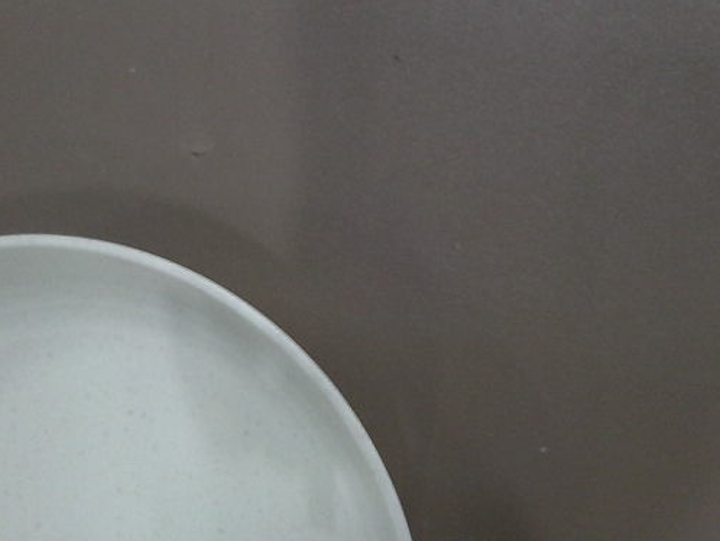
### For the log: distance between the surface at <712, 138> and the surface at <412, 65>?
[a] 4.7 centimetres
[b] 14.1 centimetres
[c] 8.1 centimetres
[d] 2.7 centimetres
[c] 8.1 centimetres

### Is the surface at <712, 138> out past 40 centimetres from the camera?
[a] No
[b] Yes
[a] No

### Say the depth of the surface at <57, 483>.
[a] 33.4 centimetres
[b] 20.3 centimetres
[b] 20.3 centimetres

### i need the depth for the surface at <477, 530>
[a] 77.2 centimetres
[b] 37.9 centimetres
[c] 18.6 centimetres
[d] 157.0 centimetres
[c] 18.6 centimetres

